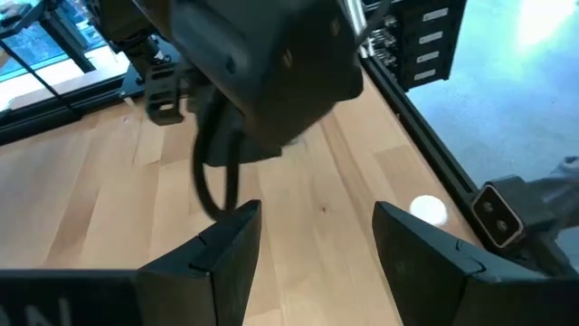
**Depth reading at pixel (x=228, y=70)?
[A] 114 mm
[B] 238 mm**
A

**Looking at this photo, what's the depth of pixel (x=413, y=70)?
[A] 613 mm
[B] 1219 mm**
A

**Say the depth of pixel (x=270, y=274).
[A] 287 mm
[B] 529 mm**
A

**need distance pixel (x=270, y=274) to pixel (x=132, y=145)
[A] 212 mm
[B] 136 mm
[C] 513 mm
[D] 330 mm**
D

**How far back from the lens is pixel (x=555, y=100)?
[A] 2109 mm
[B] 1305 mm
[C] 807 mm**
B

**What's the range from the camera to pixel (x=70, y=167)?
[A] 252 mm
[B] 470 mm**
B

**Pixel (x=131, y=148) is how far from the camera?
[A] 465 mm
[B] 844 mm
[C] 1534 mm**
A

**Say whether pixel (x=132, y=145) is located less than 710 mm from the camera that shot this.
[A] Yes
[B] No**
A

